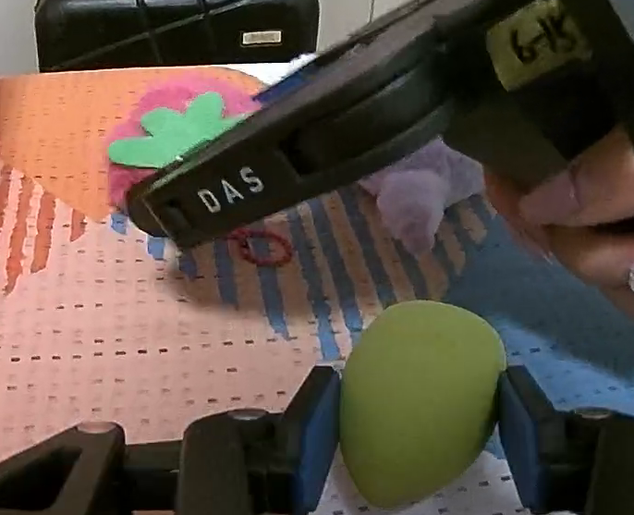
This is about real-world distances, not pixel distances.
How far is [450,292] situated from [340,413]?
0.291 ft

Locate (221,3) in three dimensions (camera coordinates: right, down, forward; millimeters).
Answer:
(-114, -286, 745)

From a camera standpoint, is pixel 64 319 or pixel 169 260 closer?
pixel 64 319

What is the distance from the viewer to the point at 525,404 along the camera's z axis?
12.4 cm

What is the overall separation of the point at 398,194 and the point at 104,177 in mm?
113

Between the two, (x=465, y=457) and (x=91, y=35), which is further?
(x=91, y=35)

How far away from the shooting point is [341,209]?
25.3 centimetres

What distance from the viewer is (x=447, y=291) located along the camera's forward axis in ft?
0.736

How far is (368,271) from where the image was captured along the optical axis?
0.753ft

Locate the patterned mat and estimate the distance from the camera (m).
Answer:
(128, 337), 0.201 m

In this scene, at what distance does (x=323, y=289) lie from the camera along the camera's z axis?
0.729 feet

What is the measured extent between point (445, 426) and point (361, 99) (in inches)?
2.70

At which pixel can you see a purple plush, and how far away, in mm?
(420, 202), 223 mm

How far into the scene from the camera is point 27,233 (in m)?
0.229

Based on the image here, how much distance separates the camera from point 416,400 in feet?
0.464

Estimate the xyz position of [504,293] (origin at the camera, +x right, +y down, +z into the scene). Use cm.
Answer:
(6.2, 1.2, 22.5)

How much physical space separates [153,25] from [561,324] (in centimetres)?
65.4

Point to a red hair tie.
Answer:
[267,249]

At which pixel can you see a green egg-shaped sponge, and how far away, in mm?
(415, 401), 141 mm

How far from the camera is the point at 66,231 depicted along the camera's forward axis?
0.761 feet

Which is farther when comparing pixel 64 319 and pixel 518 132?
pixel 64 319

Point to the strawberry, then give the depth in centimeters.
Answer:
(184, 124), 22.9 centimeters
